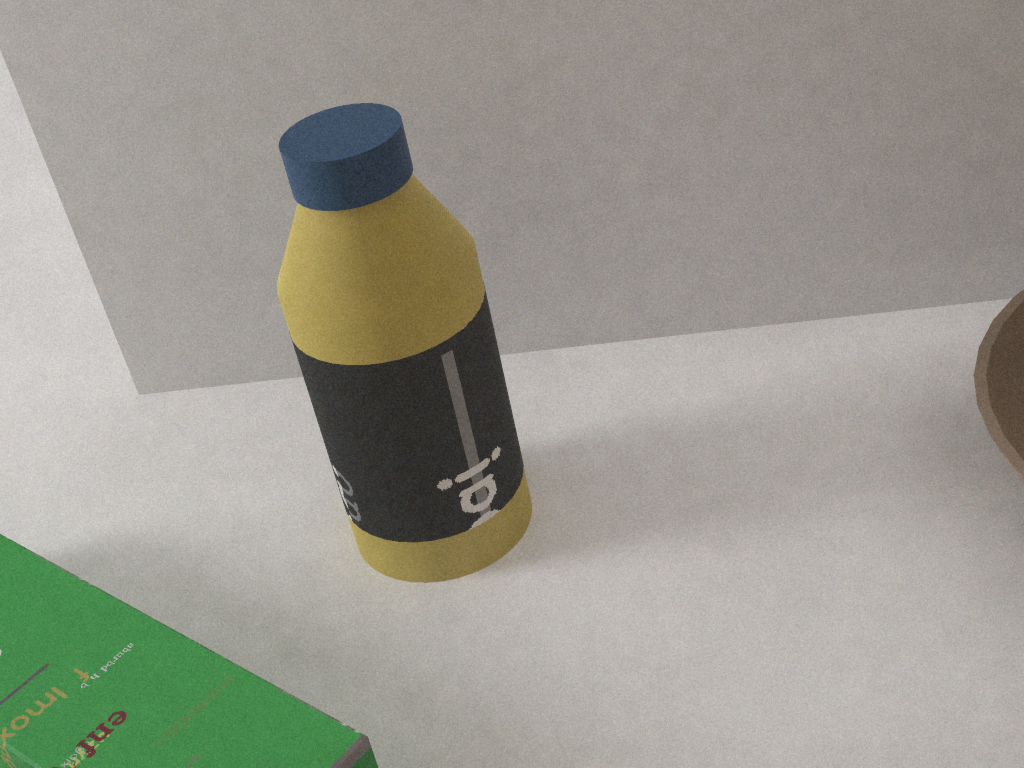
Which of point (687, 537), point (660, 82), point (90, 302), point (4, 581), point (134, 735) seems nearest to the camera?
point (134, 735)

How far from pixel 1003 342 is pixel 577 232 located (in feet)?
0.438

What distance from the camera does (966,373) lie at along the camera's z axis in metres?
0.432

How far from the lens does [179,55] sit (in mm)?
426

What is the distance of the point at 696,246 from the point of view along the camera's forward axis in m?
0.453

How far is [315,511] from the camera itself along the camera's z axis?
43.3 cm

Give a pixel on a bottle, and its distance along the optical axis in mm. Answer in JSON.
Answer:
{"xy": [398, 352], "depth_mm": 355}

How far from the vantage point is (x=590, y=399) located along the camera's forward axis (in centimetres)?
45.4

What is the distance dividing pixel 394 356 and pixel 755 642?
113mm

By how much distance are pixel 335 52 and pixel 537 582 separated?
0.534ft

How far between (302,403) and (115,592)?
0.092 m

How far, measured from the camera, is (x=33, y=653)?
34.8cm

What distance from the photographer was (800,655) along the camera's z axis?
0.355 m

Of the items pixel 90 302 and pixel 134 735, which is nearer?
pixel 134 735

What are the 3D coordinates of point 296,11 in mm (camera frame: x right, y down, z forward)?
(-61, -106, 416)

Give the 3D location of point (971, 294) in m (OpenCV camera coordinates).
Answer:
(0.144, -0.028, 0.458)

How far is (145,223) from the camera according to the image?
460 mm

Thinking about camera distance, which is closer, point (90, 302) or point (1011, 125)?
point (1011, 125)
